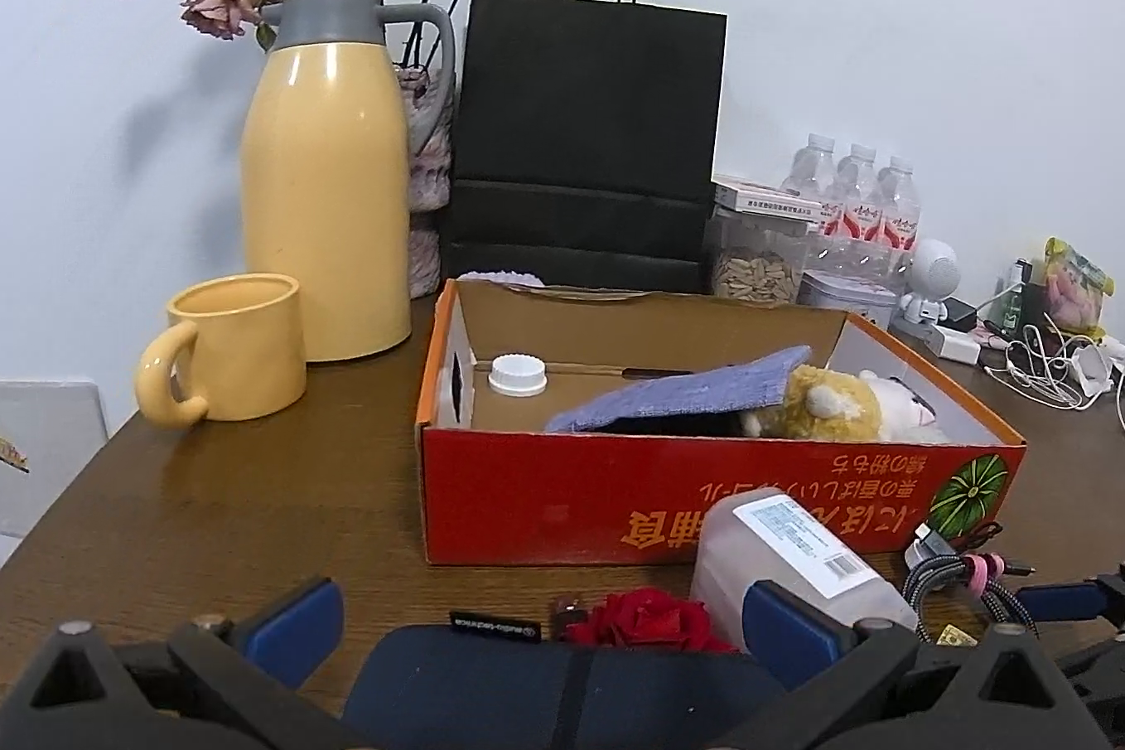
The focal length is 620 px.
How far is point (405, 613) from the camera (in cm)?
24.5
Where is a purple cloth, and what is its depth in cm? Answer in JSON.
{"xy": [693, 393], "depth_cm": 33.3}
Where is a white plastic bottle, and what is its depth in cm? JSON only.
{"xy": [793, 563], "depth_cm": 18.8}
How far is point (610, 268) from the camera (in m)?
0.600
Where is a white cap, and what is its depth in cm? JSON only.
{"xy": [517, 374], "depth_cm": 42.3}
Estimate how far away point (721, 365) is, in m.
0.477
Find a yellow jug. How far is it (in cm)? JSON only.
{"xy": [325, 181], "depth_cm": 39.5}
